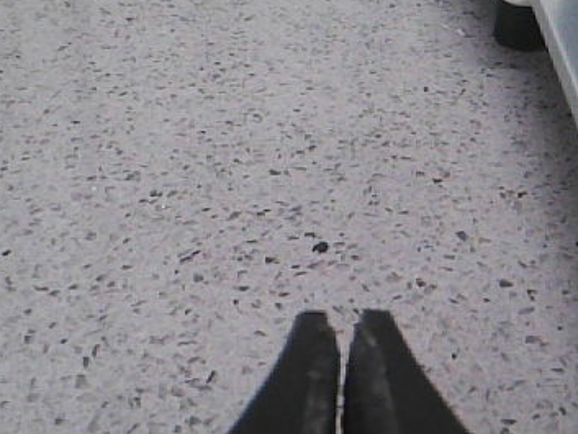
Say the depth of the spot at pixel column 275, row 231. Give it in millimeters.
205 millimeters

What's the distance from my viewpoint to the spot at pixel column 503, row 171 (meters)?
0.224 meters

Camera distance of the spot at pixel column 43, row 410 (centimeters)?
16.6 centimeters

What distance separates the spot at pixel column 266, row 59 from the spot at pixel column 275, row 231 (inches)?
3.4 inches

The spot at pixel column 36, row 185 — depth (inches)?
8.6 inches

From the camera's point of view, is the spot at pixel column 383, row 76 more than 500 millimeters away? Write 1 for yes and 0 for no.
0

